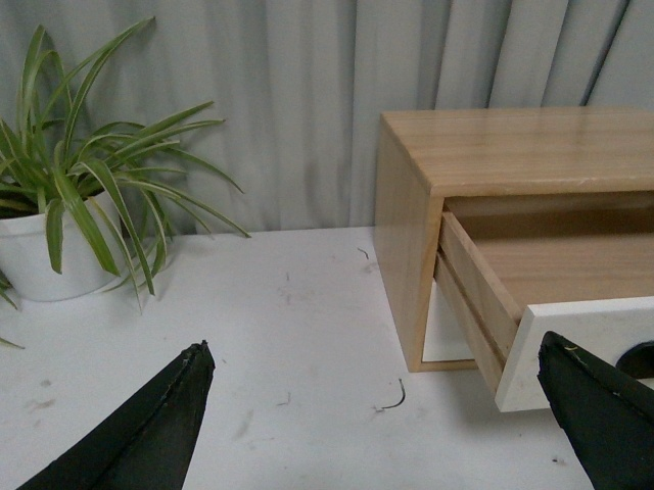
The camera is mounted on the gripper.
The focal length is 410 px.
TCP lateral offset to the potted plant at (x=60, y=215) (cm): 29.4 left
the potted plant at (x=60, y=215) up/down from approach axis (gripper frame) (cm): 11.5 down
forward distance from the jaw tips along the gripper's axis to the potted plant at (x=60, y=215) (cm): 31.7
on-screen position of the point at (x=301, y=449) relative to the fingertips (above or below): below
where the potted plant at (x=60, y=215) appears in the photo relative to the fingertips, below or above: above
